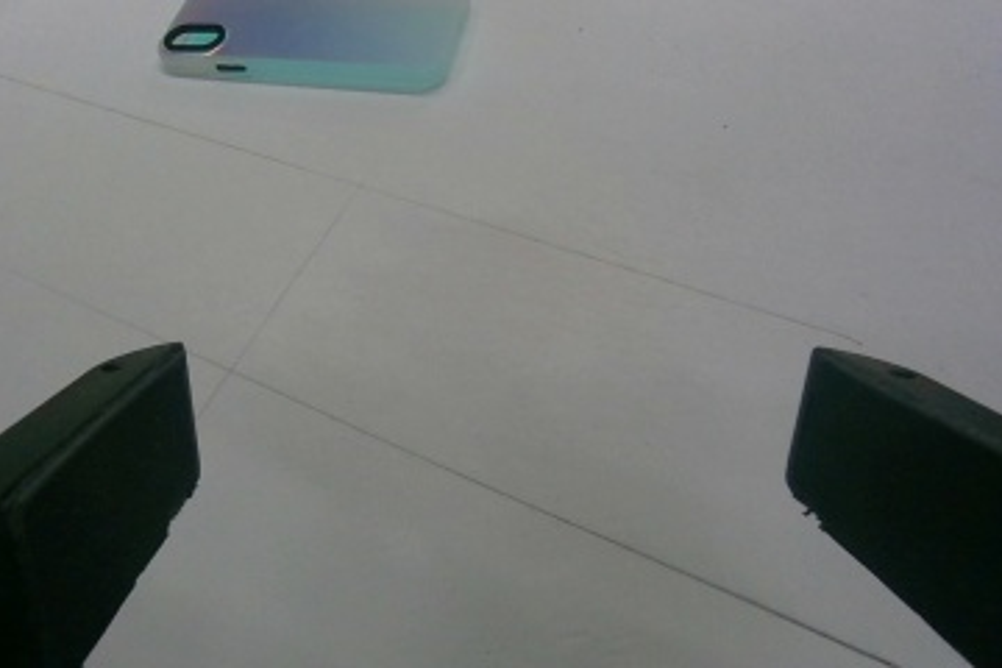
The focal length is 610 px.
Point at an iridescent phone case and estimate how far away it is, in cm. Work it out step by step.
Location: (371, 45)
Endpoints: (162, 45), (457, 45)
Span in pixels = 457 - 162 = 295 px
Real span ~ 14.5 cm
Depth = focal length * real span / span in pixels = 610 * 14.5 / 295 = 30.0 cm
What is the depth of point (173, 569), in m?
0.180
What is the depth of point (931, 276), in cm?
20.4
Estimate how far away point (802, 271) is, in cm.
21.0
